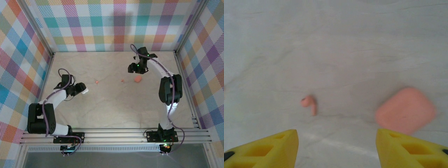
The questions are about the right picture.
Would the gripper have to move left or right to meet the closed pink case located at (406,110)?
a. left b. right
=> b. right
